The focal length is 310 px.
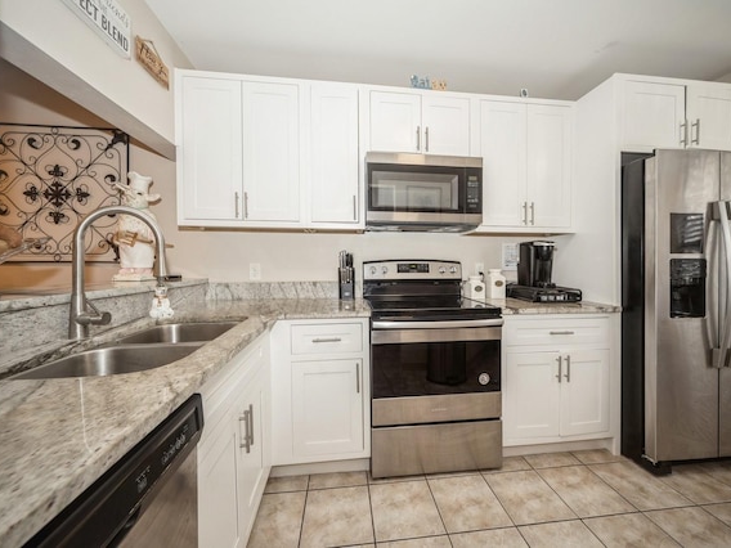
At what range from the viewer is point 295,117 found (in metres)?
1.99

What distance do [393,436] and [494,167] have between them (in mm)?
1862

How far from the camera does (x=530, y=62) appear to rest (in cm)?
210

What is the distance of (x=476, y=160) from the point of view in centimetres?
196

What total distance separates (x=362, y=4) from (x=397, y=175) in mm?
901

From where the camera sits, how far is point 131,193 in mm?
1705

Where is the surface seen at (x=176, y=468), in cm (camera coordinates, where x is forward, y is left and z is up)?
(67, 40, -42)

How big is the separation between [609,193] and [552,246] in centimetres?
47

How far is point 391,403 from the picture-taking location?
1.71 meters

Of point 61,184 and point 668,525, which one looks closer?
point 668,525

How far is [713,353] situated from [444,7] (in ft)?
7.96

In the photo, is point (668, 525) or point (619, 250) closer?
point (668, 525)

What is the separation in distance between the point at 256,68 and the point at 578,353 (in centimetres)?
290

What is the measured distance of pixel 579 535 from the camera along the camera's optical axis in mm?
1345

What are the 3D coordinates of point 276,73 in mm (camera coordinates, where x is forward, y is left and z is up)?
(2288, 654, 1475)

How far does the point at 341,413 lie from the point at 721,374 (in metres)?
2.15

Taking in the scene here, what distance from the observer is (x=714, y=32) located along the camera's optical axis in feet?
6.03

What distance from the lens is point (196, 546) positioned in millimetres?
810

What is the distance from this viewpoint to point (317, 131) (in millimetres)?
2005

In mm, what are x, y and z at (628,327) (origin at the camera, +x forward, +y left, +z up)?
(1846, -1618, -327)

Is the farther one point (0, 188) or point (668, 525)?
point (0, 188)
